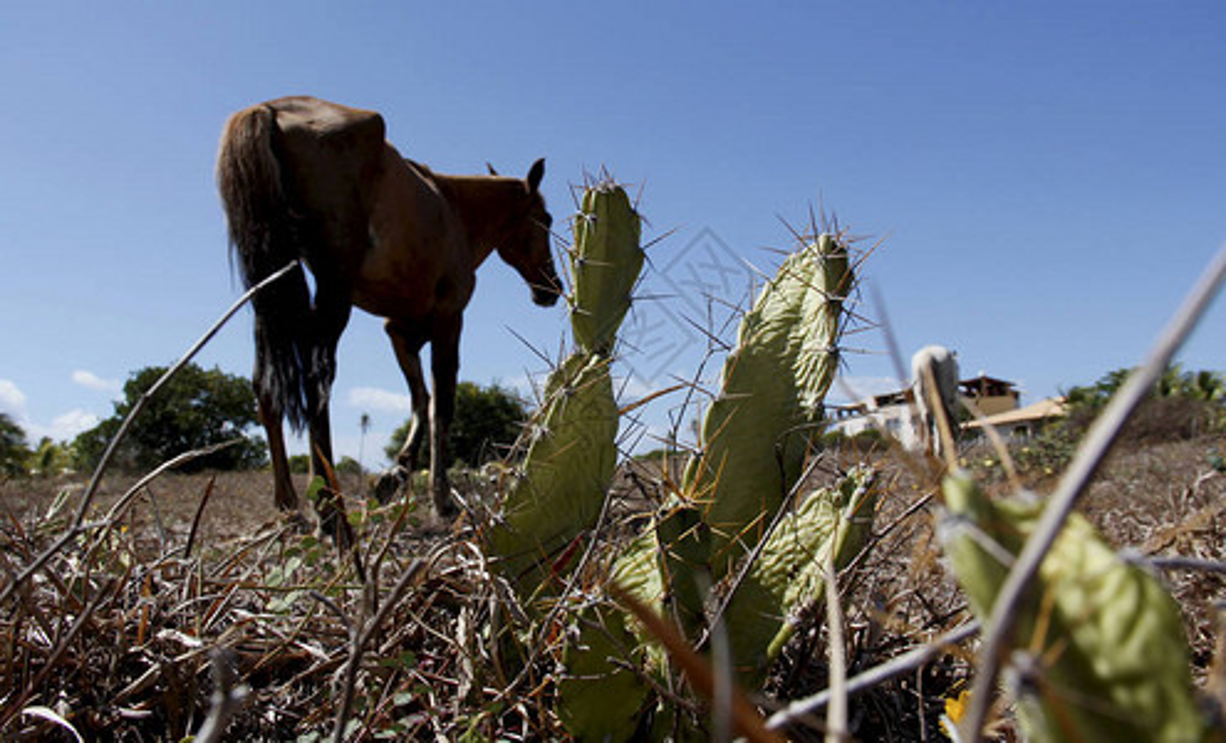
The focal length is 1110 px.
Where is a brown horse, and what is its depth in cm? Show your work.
Location: (362, 266)
Edge pixels: (328, 102), (442, 513)
Size in the image = sqrt((442 - 328)**2 + (513 - 102)**2) = 427 px
Real size ~ 145.0 cm
Depth = focal length * real size / size in the image = 1110 * 145.0 / 427 = 376.9 cm
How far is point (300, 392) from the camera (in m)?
3.49
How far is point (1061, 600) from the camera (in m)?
0.84
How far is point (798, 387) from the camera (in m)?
1.36
